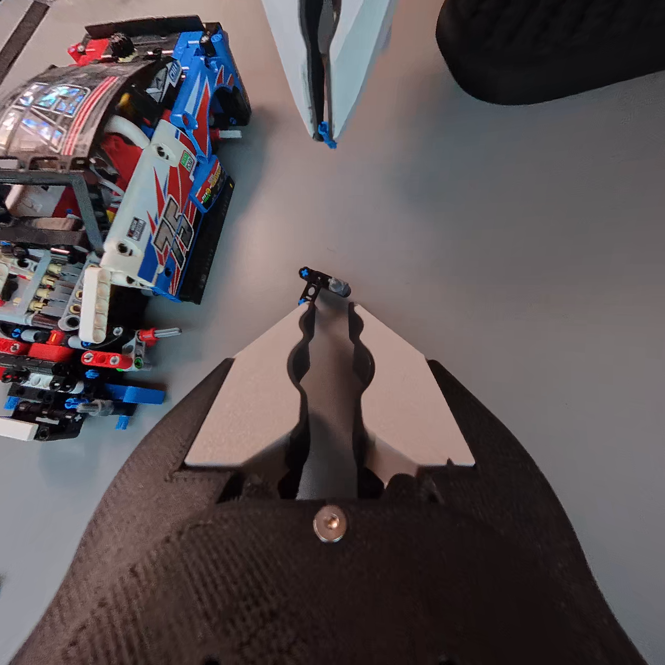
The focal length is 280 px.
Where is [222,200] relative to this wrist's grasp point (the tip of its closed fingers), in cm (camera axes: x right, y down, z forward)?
(-7.7, -7.8, 4.3)

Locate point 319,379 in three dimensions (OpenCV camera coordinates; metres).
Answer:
(-0.007, 0.027, 0.157)

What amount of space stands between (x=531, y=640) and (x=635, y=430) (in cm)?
14.6

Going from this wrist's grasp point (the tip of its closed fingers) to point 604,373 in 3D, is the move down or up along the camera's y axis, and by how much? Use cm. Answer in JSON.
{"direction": "down", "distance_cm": 3.5}

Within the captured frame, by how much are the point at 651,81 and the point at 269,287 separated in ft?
0.924

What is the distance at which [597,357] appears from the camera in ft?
0.461

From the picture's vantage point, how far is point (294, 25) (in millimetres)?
106

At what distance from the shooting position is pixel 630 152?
169 mm

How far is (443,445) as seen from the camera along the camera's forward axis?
0.222 feet

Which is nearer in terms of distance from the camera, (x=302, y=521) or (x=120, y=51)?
(x=302, y=521)

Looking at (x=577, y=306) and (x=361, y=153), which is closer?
(x=577, y=306)

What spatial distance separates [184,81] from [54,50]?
267mm

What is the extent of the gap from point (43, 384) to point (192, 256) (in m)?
0.109

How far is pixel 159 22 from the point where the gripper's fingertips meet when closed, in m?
0.224

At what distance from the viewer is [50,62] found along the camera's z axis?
0.929 feet

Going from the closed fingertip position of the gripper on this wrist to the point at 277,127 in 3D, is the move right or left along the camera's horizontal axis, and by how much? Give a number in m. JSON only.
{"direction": "left", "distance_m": 0.043}

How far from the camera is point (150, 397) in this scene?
154 millimetres

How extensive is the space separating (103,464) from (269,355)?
0.142 metres

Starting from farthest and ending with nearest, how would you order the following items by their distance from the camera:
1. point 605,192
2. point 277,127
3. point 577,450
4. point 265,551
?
1. point 277,127
2. point 605,192
3. point 577,450
4. point 265,551

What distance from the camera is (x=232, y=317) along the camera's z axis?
175 millimetres

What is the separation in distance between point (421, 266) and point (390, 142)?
0.326 ft

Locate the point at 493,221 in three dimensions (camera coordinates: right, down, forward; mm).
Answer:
(98, -67, 169)

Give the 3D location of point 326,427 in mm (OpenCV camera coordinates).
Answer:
(-3, 51, 149)

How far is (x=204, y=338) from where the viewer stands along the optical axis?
0.174 metres

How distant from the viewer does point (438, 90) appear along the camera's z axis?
8.04 inches

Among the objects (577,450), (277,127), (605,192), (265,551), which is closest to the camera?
(265,551)

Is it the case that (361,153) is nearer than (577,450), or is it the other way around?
(577,450)
